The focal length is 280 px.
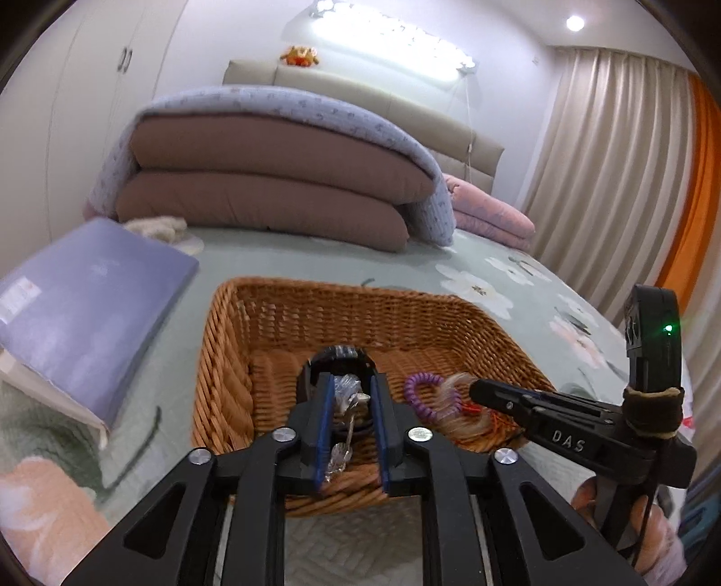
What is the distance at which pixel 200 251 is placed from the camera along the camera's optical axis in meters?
0.37

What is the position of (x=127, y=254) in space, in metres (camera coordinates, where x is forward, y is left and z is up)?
(0.242, 0.267, 0.064)

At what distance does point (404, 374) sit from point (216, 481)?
0.721 feet

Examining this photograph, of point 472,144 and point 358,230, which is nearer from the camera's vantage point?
point 358,230

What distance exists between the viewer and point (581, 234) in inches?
55.07

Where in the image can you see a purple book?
[85,307]

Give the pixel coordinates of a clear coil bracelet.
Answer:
(455, 405)

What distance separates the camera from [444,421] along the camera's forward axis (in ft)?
0.66

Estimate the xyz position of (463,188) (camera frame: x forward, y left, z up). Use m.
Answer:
(1.117, -0.496, 0.547)

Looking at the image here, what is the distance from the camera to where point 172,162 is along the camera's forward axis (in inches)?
14.29

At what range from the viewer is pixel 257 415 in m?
0.18

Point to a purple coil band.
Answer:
(421, 392)

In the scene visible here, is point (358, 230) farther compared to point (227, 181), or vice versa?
point (358, 230)

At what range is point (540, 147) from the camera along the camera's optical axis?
5.581ft

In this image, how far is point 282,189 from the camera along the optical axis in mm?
457

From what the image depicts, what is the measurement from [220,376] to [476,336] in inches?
10.61

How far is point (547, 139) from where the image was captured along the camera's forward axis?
5.228 ft

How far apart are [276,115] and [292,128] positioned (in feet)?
0.13

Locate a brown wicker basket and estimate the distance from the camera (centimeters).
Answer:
[225, 360], 15.4 centimeters

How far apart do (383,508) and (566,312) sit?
0.84 meters

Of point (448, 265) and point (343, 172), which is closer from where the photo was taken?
point (343, 172)
